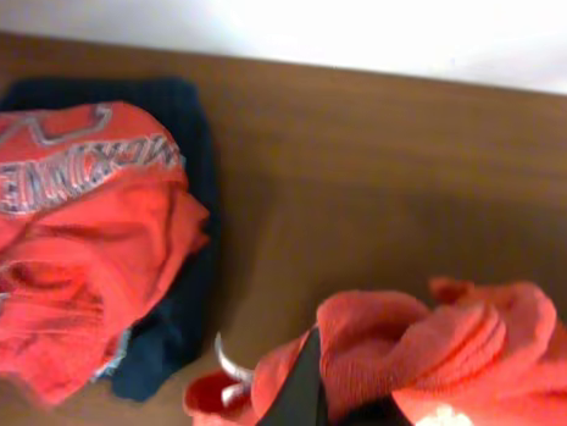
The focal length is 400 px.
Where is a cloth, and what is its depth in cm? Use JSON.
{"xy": [76, 216], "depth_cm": 32.2}
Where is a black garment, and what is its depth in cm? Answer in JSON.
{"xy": [168, 333], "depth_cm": 33.2}
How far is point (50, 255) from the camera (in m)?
0.305
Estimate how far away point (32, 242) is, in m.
0.309
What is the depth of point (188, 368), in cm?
37.9
